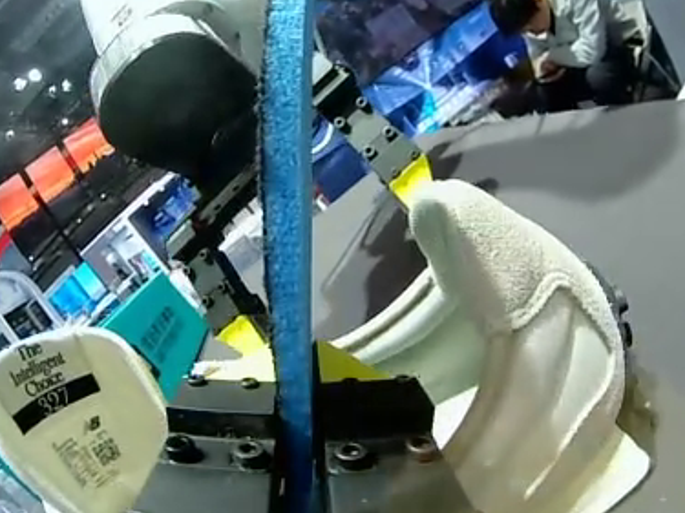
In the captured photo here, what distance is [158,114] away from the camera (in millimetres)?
148

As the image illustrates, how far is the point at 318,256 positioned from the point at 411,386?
1.794 ft

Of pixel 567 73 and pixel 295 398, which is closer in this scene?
pixel 295 398

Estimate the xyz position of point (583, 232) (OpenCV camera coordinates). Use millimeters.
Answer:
(163, -10, 225)

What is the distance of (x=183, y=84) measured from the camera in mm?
145

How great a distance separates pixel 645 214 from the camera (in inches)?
7.35

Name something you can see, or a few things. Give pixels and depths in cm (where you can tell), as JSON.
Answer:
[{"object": "shoe", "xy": [523, 333]}, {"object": "insole", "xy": [291, 187], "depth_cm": 6.8}]

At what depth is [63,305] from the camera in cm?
478.6

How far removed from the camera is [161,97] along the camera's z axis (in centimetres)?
14.3

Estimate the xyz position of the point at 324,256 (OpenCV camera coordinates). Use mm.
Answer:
(-29, 0, 606)

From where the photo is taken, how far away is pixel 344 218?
72.1 cm

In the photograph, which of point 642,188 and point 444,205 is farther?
point 642,188

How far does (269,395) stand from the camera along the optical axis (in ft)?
0.267

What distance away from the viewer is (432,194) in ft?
0.352

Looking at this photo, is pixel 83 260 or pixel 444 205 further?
pixel 83 260

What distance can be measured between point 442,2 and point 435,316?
281.1 centimetres

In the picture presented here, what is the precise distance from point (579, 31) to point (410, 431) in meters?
1.509

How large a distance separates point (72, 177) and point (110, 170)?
2.393ft
